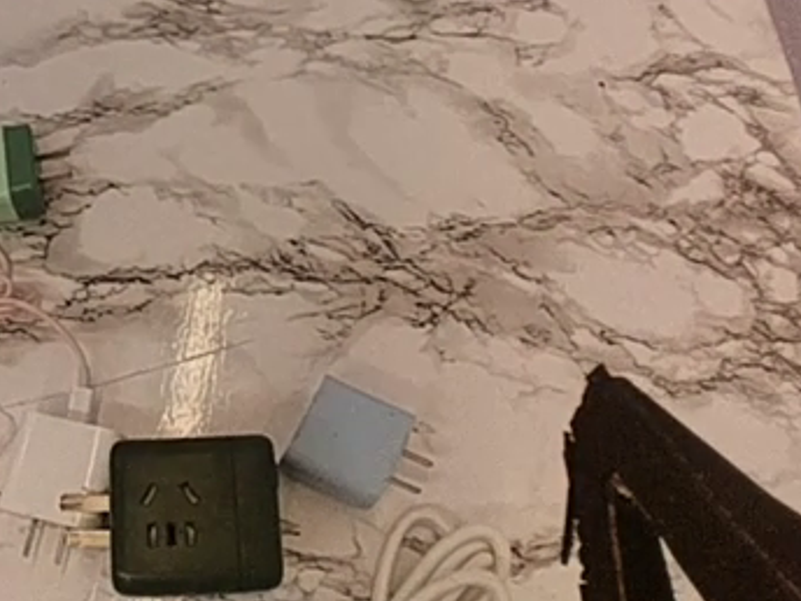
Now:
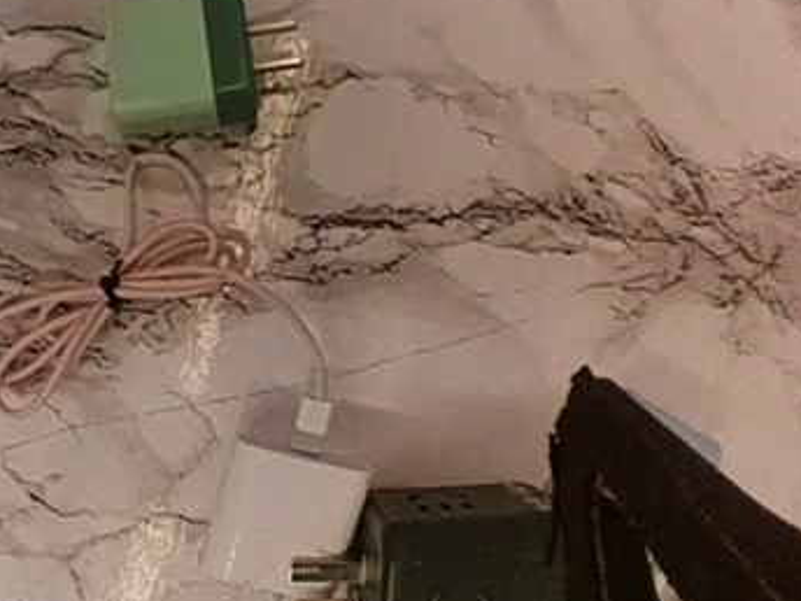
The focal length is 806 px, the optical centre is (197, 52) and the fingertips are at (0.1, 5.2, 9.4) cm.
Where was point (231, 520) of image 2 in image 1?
[20, 470]
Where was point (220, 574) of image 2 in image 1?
[13, 508]
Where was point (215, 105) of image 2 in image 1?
[10, 199]
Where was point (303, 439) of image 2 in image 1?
[73, 415]
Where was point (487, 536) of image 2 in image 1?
[185, 446]
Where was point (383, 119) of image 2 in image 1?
[134, 213]
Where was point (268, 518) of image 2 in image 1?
[46, 466]
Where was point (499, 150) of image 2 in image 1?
[220, 227]
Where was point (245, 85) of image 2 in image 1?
[31, 186]
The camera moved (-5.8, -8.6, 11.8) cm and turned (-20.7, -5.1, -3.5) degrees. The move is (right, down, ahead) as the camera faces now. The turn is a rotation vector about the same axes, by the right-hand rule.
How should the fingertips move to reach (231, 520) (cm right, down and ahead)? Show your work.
Match in image 1: (20, 470)
Lens distortion: noticeable, but triangulation still works here
Without the rotation = (20, 470) rotated by (20.7, 5.1, 3.5) degrees = (95, 136)
Shift in y = 136 − 520 = -384 px
Pixels from centre = 136 − 52 = 84 px
Depth = (focal length × move down − pixels from centre × move ahead) / shift = (806 × (-8.6) − 84 × 11.8) / (-384) = (-6931.6 − 991.2) / (-384) = -7922.8 / (-384) = 20.6 cm
Right of the camera ≈ 1.0 cm
Down from the camera ≈ 13.5 cm
Offset = (right, down, depth) − fingertips = (1.0, 13.5, 20.6) − (0.1, 5.2, 9.4) = (0.9, 8.3, 11.2) cm
Would closing now pinch that exact spot? no
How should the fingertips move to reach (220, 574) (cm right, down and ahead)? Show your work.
Match in image 1: (13, 508)
Lens distortion: noticeable, but triangulation still works here
Without the rotation = (13, 508) rotated by (20.7, 5.1, 3.5) degrees = (89, 165)
Shift in y = 165 − 574 = -409 px
Pixels from centre = 165 − 52 = 113 px
Depth = (focal length × move down − pixels from centre × move ahead) / shift = (806 × (-8.6) − 113 × 11.8) / (-409) = (-6931.6 − 1333.4) / (-409) = -8265 / (-409) = 20.2 cm
Right of the camera ≈ 0.7 cm
Down from the camera ≈ 15.2 cm
Offset = (right, down, depth) − fingertips = (0.7, 15.2, 20.2) − (0.1, 5.2, 9.4) = (0.6, 10.0, 10.8) cm
Would closing now pinch that exact spot? no
